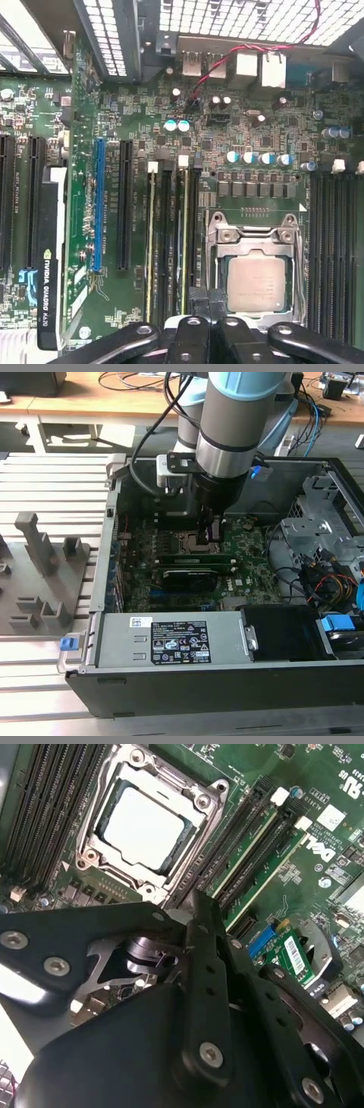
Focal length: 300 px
The scene depth at the CPU socket at (255, 284) is 215 mm.
The range from the camera to the motherboard at (264, 114) is 228 mm.
The spot at pixel (279, 94) is at a depth of 228 mm.
Checking the spot at pixel (46, 37) against the white latch at (182, 159), the farther from the camera turns out to be the white latch at (182, 159).
The camera is separated from the spot at pixel (40, 223) by 143 mm.
Measured from the camera, the spot at pixel (121, 157) is 208 mm away.
distance from the white latch at (182, 159) to the CPU socket at (255, 284) is roughly 104 mm
